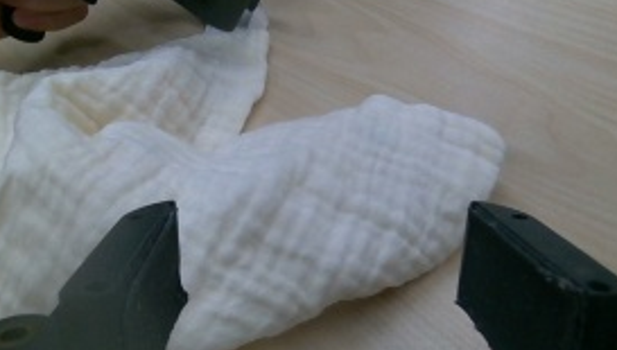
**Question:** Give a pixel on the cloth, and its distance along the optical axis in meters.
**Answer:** 251,195, 0.143 m

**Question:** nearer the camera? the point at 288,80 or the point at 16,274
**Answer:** the point at 16,274

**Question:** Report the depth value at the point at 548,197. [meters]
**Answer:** 0.168 m

